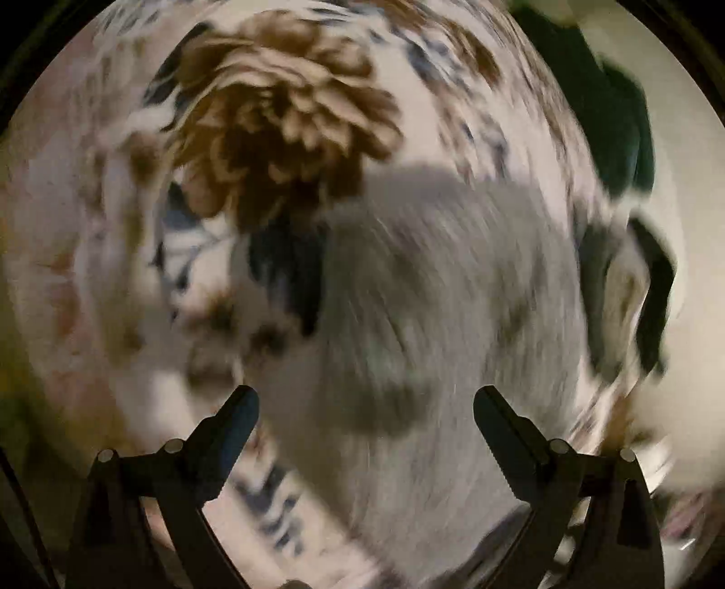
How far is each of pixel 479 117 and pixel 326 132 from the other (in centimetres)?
17.9

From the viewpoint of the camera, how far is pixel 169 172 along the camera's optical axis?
0.092 metres

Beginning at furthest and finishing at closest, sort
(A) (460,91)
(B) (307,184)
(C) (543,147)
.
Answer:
(C) (543,147) → (A) (460,91) → (B) (307,184)

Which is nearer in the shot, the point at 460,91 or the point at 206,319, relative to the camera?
the point at 206,319

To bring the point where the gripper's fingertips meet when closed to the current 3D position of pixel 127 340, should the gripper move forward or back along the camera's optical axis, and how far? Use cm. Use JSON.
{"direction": "back", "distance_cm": 4.3}

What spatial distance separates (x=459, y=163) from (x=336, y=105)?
0.106 m

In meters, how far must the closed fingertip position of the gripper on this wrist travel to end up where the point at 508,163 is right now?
0.255

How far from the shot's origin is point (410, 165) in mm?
158

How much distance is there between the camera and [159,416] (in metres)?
0.094

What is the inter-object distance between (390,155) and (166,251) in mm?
134

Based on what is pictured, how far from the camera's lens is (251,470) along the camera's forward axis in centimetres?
12.0

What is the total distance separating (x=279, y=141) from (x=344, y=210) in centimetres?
5.0

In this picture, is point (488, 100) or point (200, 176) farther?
point (488, 100)

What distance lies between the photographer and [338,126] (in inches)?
5.12

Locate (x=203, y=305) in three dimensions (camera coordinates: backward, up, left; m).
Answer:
(-0.106, 0.001, 0.069)

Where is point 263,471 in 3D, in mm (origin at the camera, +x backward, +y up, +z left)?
(-124, -88, 53)

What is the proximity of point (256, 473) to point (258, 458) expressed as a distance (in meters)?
0.010

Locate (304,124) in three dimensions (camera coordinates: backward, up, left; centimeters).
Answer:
(-12.0, 9.5, 3.0)

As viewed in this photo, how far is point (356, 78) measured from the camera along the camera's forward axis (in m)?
0.133

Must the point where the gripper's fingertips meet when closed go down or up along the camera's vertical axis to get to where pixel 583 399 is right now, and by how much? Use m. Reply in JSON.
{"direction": "down", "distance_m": 0.143}

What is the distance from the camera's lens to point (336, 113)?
0.129m

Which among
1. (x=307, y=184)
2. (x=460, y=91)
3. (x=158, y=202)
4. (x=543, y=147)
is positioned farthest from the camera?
(x=543, y=147)

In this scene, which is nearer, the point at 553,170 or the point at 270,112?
the point at 270,112

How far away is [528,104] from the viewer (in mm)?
282

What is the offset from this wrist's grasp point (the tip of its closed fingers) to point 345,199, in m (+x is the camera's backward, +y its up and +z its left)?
(-0.006, 0.091, 0.009)

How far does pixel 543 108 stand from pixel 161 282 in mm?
600

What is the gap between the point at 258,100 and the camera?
102 millimetres
